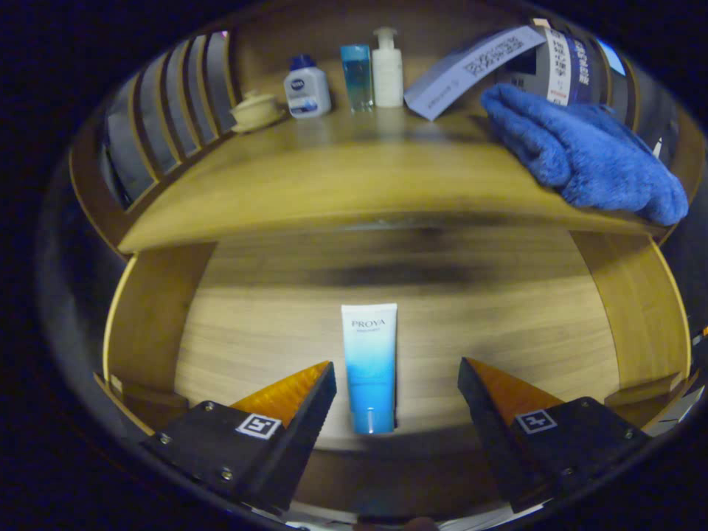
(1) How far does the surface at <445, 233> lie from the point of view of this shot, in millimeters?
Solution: 285
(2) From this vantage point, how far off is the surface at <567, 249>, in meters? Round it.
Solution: 0.24
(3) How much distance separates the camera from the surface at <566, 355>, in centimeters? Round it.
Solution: 16
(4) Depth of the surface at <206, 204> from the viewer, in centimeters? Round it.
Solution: 19
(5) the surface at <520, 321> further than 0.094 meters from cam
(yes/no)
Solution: yes
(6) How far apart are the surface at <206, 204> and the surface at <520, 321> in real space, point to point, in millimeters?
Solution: 336
